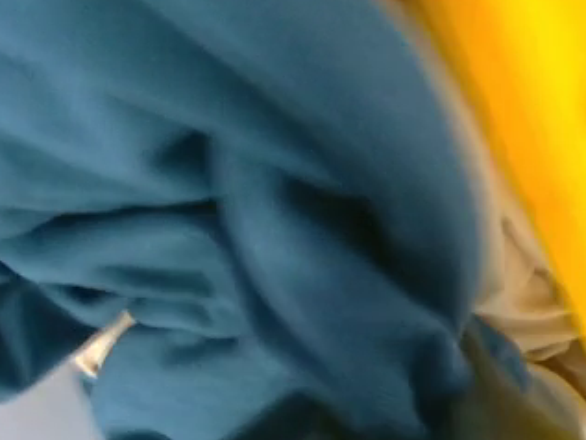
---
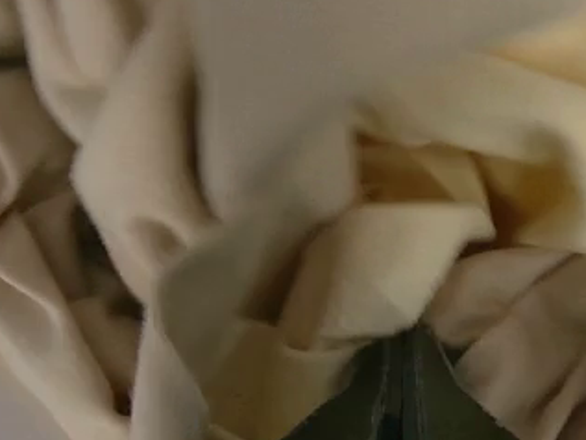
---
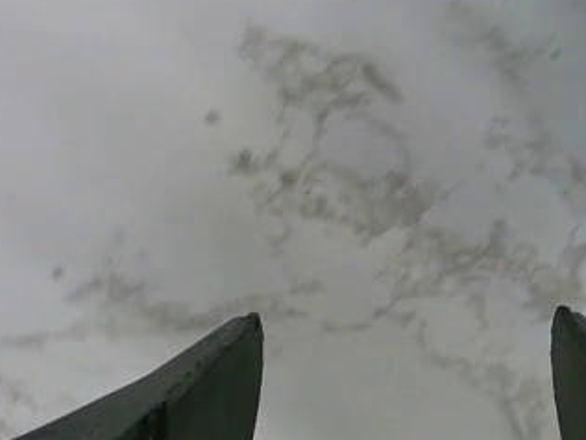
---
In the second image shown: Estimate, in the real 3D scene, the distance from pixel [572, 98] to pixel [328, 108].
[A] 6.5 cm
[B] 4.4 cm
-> [B] 4.4 cm
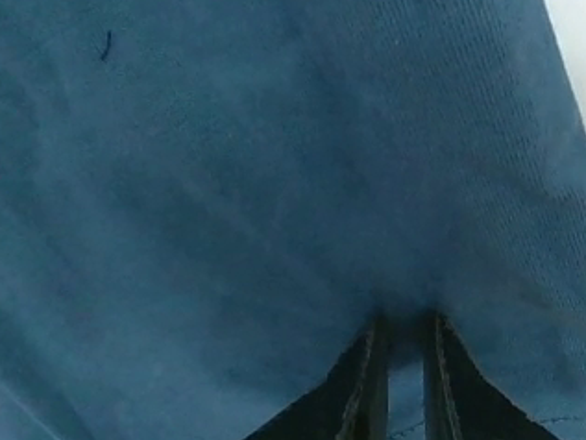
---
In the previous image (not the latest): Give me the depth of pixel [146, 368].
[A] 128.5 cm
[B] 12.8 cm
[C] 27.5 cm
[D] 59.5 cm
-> [C] 27.5 cm
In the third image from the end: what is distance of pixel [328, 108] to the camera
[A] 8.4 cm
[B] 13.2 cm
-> [B] 13.2 cm
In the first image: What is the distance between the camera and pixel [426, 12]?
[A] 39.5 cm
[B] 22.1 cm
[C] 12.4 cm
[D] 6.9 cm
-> [C] 12.4 cm
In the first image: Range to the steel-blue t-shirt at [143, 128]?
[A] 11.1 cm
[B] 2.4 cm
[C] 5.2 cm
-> [A] 11.1 cm
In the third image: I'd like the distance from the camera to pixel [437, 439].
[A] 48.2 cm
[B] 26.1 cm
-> [B] 26.1 cm
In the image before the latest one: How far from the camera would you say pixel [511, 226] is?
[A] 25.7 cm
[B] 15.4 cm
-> [A] 25.7 cm
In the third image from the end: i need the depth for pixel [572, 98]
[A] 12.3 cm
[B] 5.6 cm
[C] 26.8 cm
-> [A] 12.3 cm
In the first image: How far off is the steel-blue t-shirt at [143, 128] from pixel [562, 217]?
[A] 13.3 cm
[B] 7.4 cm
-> [B] 7.4 cm
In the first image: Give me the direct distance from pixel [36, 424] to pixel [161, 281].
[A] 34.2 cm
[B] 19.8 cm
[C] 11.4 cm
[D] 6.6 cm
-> [B] 19.8 cm
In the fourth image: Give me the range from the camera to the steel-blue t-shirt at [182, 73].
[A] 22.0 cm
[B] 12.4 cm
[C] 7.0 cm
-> [B] 12.4 cm
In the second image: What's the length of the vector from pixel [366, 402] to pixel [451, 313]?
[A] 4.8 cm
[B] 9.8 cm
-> [A] 4.8 cm
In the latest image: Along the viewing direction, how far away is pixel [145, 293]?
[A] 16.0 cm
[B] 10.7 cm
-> [A] 16.0 cm
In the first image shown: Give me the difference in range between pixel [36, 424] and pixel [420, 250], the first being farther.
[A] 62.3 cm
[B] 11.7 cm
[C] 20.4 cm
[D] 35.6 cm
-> [C] 20.4 cm
